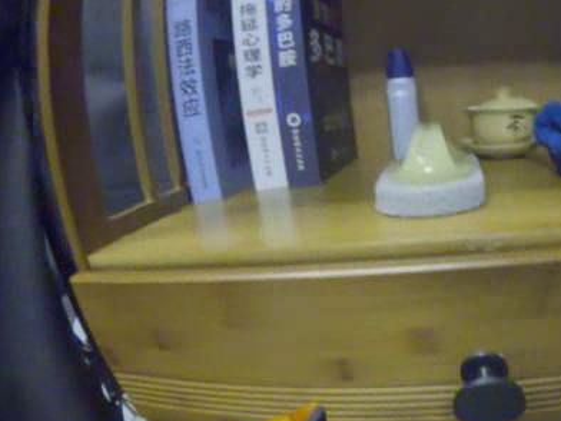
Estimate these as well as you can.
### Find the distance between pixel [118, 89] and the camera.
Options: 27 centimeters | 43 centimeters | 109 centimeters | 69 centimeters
69 centimeters

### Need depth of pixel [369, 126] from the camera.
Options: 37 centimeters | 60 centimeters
60 centimeters

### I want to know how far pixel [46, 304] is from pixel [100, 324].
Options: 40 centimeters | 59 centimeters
40 centimeters

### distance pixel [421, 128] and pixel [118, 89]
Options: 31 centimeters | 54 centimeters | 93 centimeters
54 centimeters

